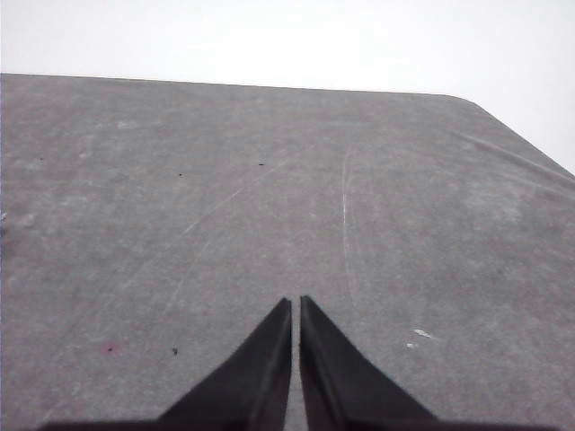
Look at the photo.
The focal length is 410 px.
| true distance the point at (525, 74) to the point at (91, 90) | 72 cm |
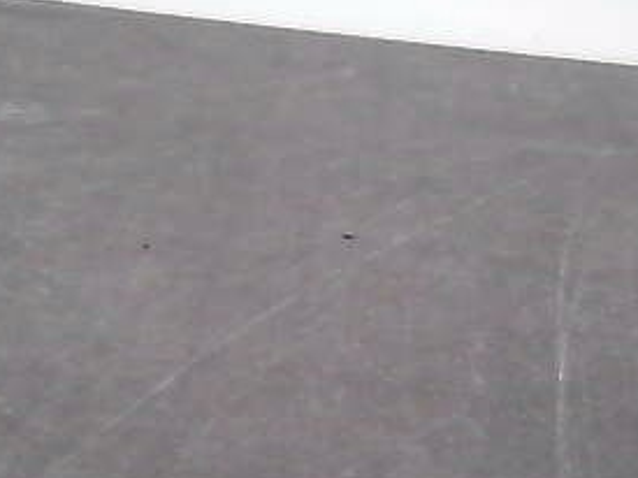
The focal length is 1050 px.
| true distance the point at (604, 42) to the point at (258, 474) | 50 cm |
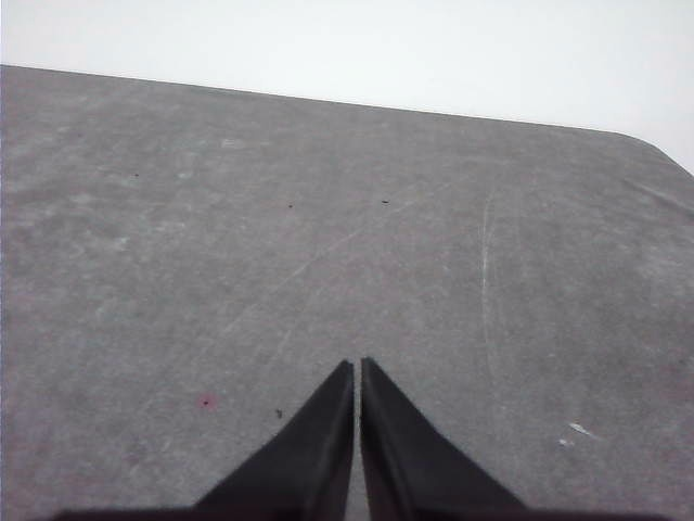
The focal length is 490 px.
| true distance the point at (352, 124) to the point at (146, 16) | 31 cm |
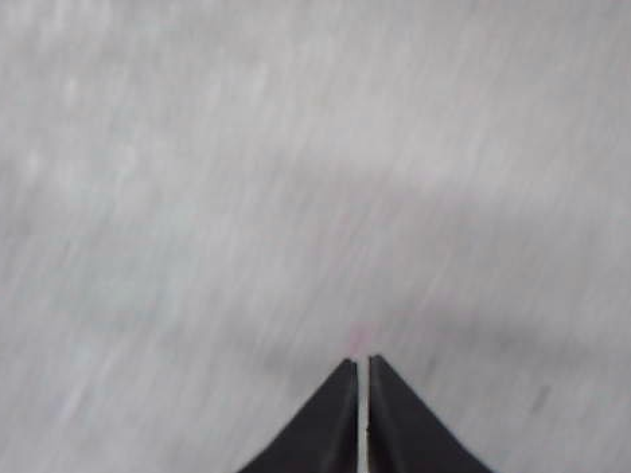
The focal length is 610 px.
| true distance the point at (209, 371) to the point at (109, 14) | 24 cm |
